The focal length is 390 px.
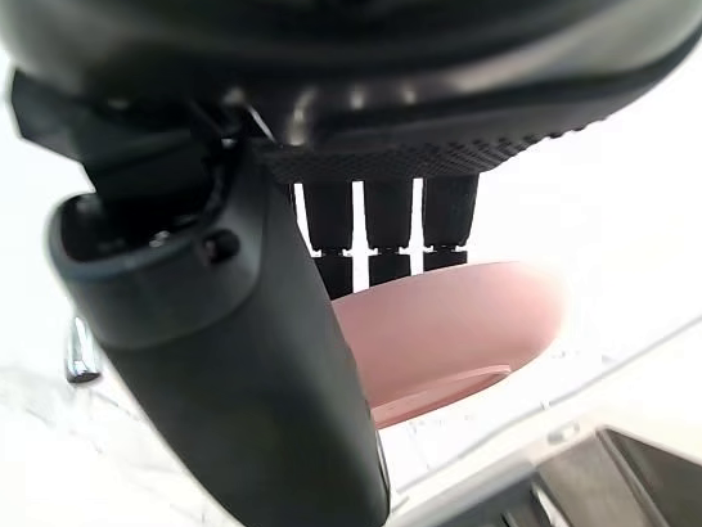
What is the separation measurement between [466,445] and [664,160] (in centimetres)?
42.8

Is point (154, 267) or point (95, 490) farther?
point (95, 490)

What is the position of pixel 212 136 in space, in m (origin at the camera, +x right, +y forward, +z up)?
(-0.018, 0.053, 0.017)

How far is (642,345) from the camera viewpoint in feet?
1.43

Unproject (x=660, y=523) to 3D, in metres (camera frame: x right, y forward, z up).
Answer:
(0.228, 0.267, -0.192)

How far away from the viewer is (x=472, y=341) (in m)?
0.11

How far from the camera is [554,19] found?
0.148 ft

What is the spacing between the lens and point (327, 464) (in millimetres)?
64

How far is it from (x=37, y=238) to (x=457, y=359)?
71.5 centimetres

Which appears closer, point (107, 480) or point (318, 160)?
point (318, 160)

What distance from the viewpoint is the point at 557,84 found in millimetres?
52

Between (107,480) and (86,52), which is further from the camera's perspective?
(107,480)

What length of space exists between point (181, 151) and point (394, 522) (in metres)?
0.38

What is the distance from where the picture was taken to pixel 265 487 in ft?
0.20

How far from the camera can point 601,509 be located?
28.2 centimetres

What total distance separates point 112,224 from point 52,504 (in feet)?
2.55

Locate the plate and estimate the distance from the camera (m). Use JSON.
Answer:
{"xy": [458, 334], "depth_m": 0.113}

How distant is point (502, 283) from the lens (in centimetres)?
11.6
